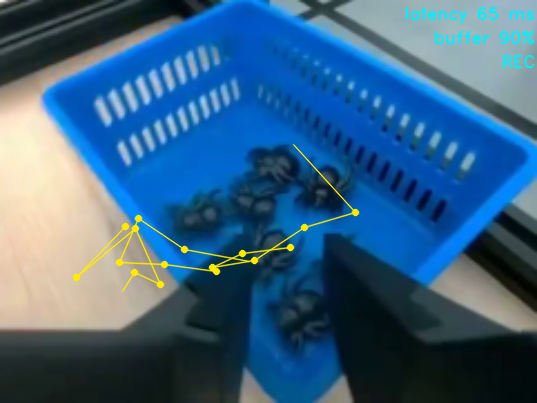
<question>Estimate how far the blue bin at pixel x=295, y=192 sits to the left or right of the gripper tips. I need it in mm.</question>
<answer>Right 13 mm.</answer>
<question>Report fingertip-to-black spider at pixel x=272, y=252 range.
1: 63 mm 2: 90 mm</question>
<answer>1</answer>
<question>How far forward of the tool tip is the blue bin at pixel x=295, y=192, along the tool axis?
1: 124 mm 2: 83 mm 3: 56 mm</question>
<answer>2</answer>
